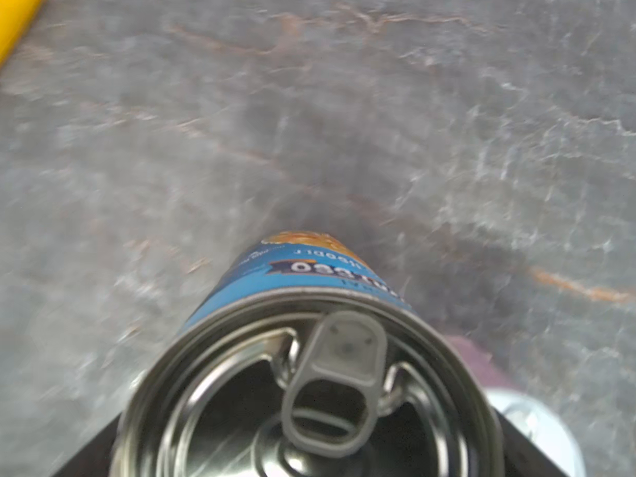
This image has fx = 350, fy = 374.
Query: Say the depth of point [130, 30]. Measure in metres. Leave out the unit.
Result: 0.188
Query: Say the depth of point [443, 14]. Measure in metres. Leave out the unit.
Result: 0.190
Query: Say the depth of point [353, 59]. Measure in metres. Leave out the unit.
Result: 0.191
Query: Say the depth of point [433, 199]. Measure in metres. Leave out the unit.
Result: 0.199
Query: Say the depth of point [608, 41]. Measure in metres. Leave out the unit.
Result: 0.192
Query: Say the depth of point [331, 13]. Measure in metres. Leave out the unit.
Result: 0.189
